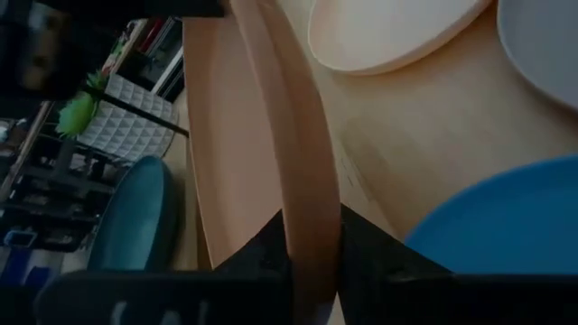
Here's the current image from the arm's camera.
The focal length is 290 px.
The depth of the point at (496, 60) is 18.7 cm.
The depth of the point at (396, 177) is 20.6 cm.
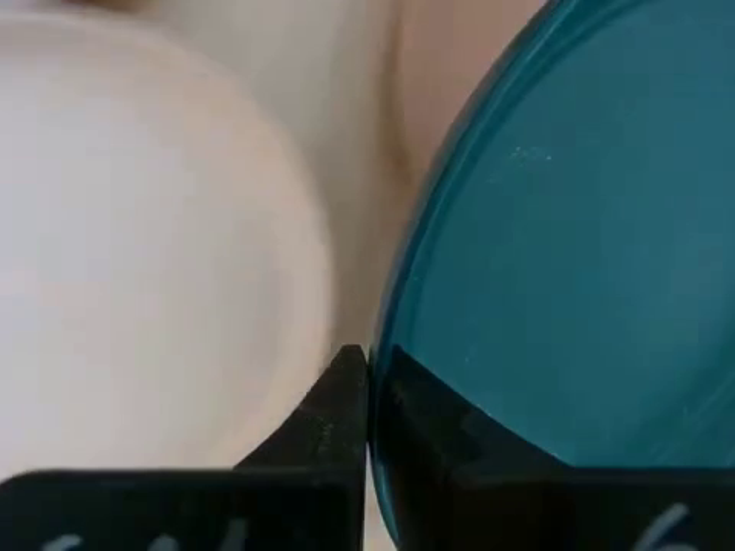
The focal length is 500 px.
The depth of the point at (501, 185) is 10.9 cm.
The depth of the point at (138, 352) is 17.8 cm.
